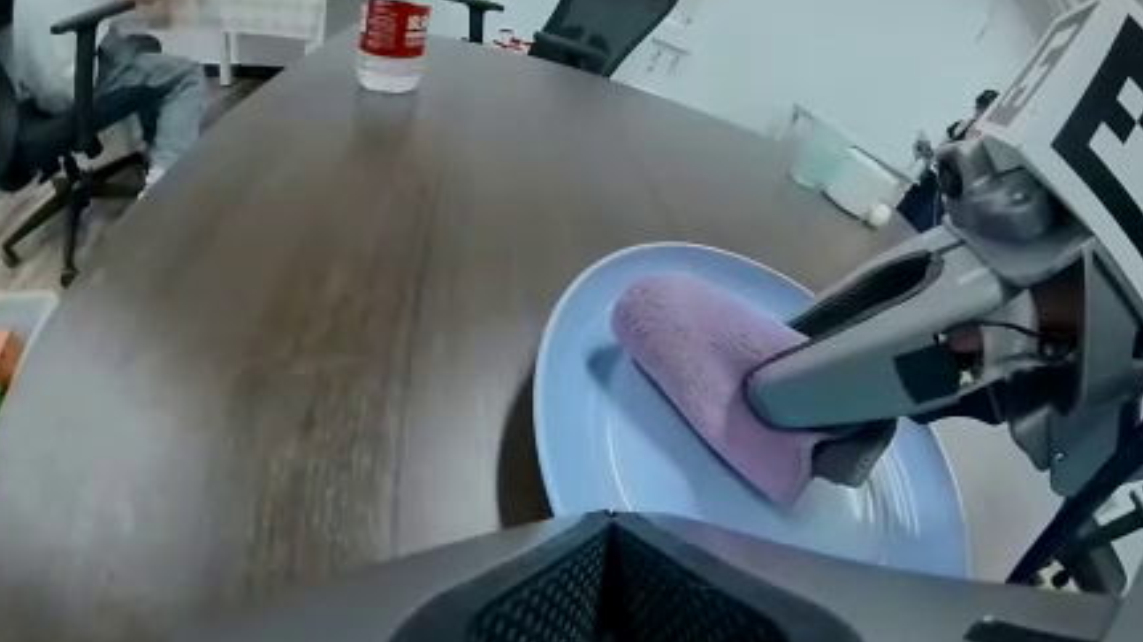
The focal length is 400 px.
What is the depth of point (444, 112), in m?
0.34
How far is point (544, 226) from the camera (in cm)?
26.8
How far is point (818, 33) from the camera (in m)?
2.16
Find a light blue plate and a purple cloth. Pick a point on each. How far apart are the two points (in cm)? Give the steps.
Light blue plate: pixel (584, 393), depth ≈ 17.2 cm
Purple cloth: pixel (698, 359), depth ≈ 16.0 cm
Gap in the image plane ≈ 5.0 cm
Depth gap = 17.2 - 16.0 = 1.2 cm
Distance = √(gap in the image plane² + depth gap²) = √(5.0² + 1.2²) = 5.1 cm
